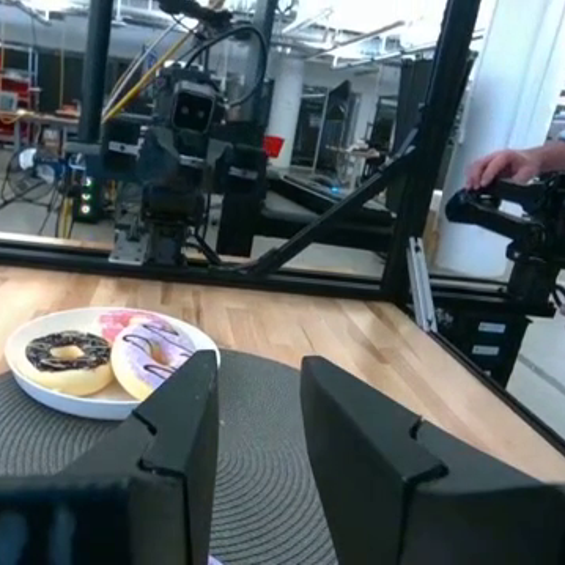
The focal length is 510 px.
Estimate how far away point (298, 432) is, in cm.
44.8
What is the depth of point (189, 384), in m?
0.087
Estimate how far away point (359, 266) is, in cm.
89.2
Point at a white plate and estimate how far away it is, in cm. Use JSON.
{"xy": [109, 405], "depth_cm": 40.0}
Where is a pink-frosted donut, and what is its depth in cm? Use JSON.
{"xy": [115, 320], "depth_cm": 52.6}
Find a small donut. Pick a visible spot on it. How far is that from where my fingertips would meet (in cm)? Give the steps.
Where the fingertips would meet: pixel (267, 376), depth ≈ 11.0 cm
Small donut: pixel (70, 353), depth ≈ 45.8 cm
Ahead = object depth - fingertip depth = 45.8 - 11.0 = 34.8 cm
Right of the fingertips ≈ -14.5 cm
Down from the fingertips ≈ 4.1 cm
Total distance = sqrt(ahead^2 + right^2 + down^2) = sqrt(34.8^2 + (-14.5)^2 + 4.1^2) = 37.9 cm
